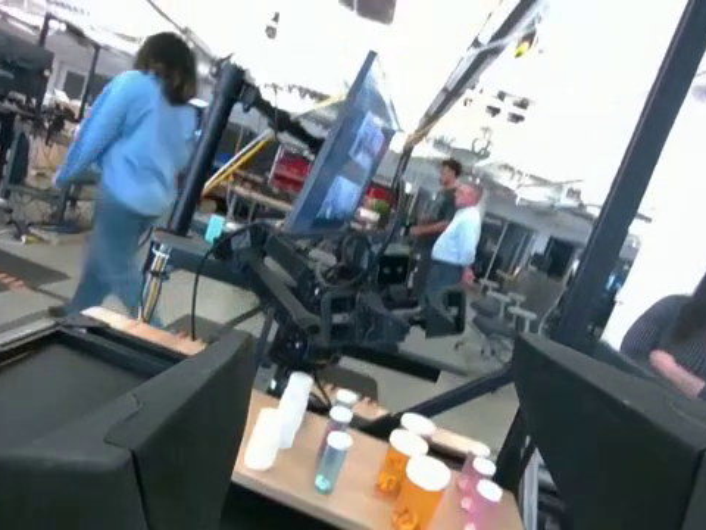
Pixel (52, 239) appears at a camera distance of 399 cm.
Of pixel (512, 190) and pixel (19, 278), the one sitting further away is pixel (512, 190).
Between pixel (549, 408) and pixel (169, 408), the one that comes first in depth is pixel (169, 408).
